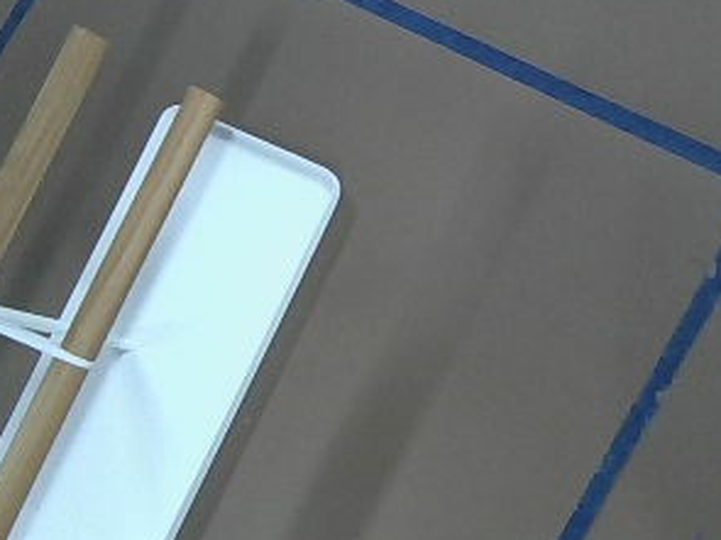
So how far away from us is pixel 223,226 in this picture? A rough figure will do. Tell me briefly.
Maybe 57 cm.
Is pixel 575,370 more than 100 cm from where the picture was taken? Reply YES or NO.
NO
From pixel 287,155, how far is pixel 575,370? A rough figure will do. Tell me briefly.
About 18 cm apart.
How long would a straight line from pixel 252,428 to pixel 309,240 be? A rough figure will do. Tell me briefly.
roughly 9 cm
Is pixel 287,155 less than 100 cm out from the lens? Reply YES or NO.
YES
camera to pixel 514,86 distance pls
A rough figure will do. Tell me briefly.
Pixel 514,86 sits about 53 cm away.
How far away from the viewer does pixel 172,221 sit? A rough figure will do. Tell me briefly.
The camera is 58 cm from pixel 172,221.
